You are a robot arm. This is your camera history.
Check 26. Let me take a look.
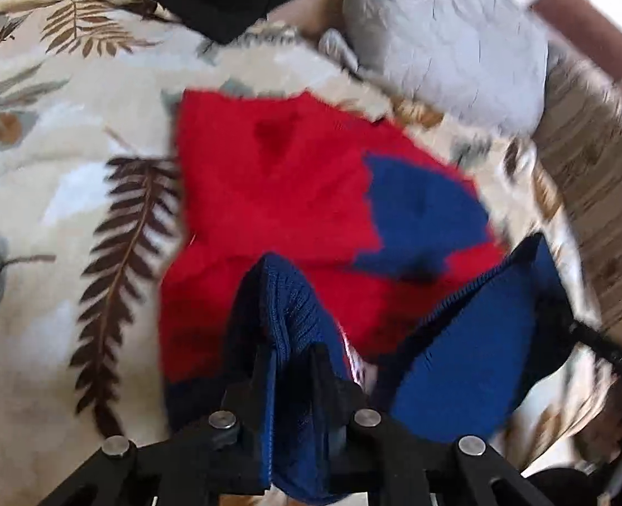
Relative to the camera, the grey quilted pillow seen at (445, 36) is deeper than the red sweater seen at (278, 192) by 208 millimetres.
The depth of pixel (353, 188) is 301 millimetres.
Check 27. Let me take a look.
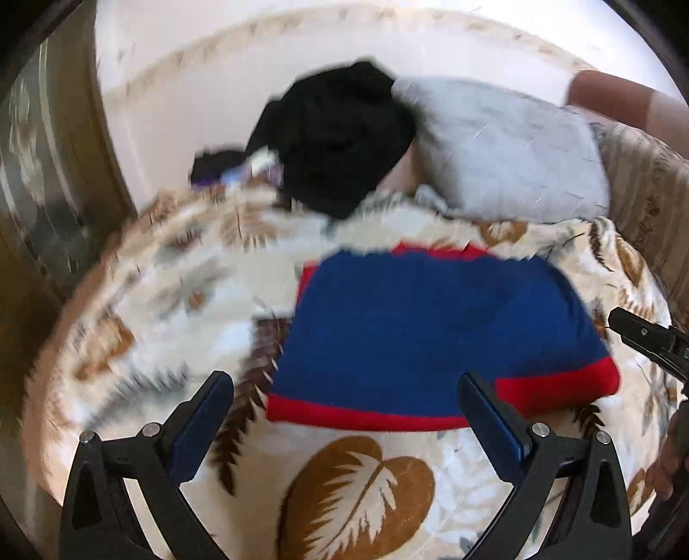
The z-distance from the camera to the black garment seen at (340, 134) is 498 millimetres.
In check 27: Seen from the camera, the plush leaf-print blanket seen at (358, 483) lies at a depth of 181 millimetres.
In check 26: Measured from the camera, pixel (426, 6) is 435 millimetres away.
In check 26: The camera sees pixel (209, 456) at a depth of 62 millimetres.
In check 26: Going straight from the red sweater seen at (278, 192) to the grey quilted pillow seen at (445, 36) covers 463 millimetres.
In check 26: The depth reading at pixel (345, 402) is 81 millimetres.
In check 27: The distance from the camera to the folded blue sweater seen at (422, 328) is 265 millimetres.
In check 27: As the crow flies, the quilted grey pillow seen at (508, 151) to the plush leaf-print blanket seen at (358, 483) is 606 millimetres.
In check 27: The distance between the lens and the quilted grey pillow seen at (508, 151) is 407 millimetres.
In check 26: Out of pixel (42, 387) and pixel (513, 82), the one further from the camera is pixel (513, 82).
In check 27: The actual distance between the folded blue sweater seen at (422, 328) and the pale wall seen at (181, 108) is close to 1097 millimetres.
